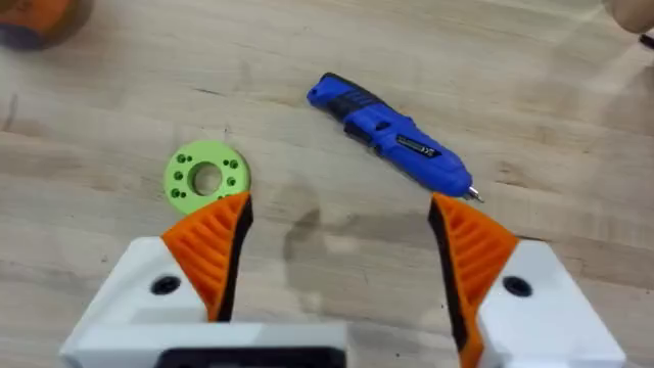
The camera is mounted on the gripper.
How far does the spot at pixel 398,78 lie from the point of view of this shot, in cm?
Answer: 45.0
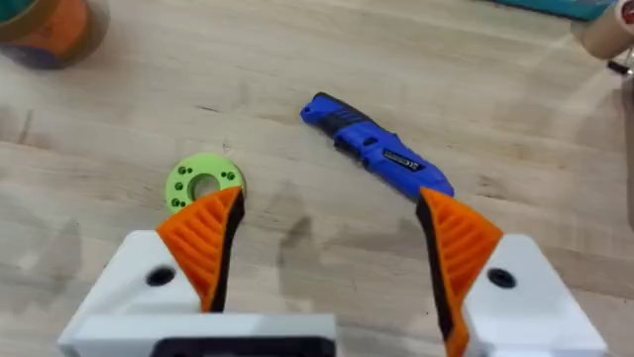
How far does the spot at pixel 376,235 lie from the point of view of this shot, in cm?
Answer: 43.3
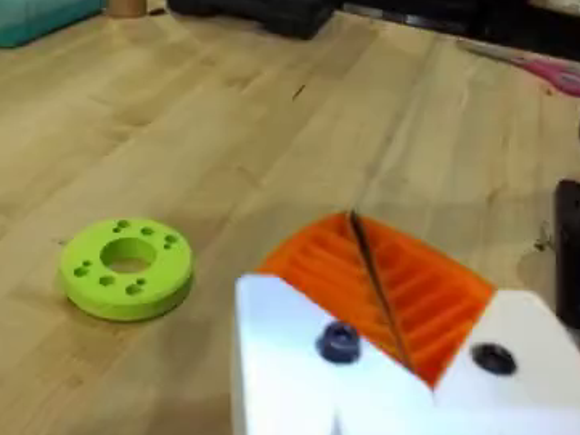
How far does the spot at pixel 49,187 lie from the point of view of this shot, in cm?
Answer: 46.4
